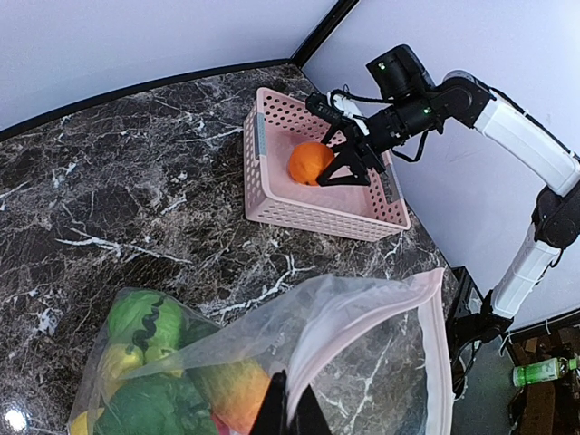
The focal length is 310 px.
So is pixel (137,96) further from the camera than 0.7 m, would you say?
No.

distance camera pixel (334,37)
Maybe 69.3 cm.

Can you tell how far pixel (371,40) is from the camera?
I'd estimate 64.3 cm.

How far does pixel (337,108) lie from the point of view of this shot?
Around 40.2 cm.

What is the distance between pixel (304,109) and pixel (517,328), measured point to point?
86.3 cm or so.

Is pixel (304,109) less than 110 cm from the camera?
Yes.

